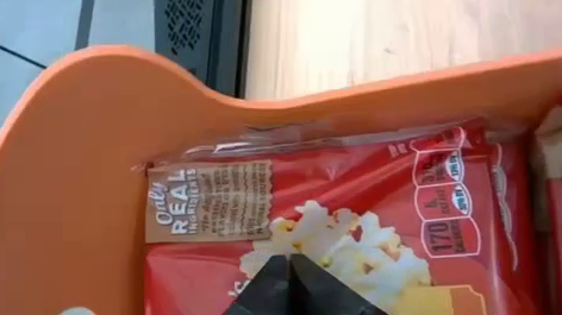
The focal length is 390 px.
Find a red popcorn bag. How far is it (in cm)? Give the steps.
Pixel: (376, 202)
Endpoints: (147, 236), (506, 236)
Size in the image = 506 - 147 = 359 px
True size: about 11.1 cm
Distance = focal length * true size / size in the image = 390 * 11.1 / 359 = 12.1 cm
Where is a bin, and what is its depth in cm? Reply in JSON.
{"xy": [114, 108], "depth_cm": 10.8}
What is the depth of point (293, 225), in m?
0.121
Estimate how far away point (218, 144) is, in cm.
12.8
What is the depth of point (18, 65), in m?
1.602
